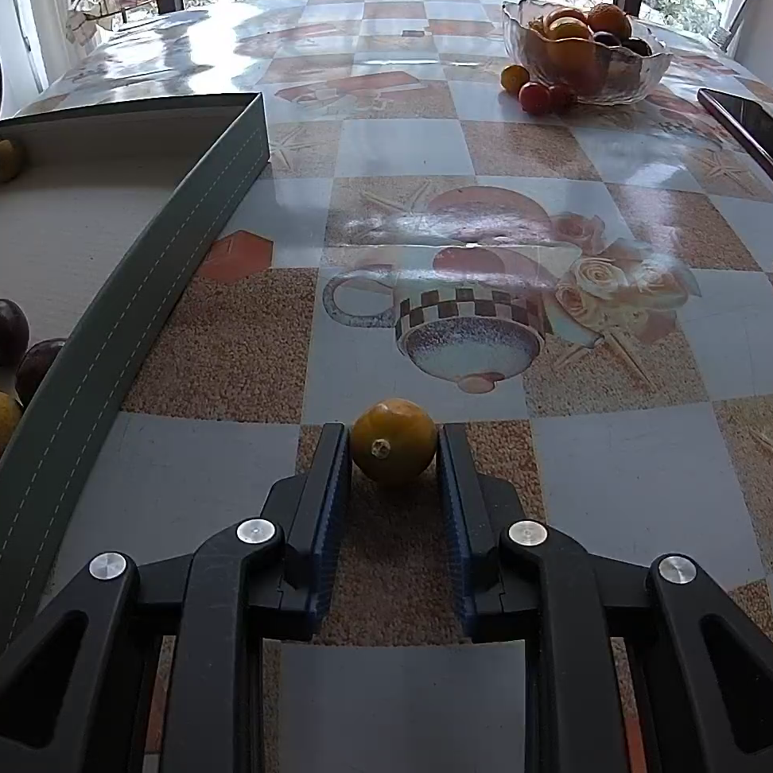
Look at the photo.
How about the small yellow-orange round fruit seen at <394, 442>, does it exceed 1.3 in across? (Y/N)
N

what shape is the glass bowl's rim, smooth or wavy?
The rim is wavy and scalloped.

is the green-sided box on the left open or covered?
open, no lid on

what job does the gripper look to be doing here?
It looks to be picking up small fruit from the table, maybe to sort it.

